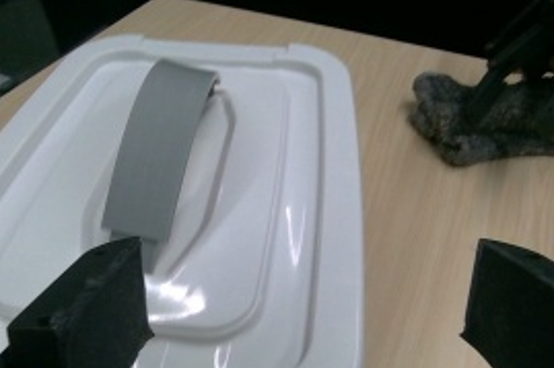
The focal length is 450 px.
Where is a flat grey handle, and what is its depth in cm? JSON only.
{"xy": [159, 153], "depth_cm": 16.4}
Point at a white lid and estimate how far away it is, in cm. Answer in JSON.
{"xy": [200, 268], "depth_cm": 16.3}
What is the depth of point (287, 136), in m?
0.221
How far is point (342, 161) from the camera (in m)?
0.201
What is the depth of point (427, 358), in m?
0.282
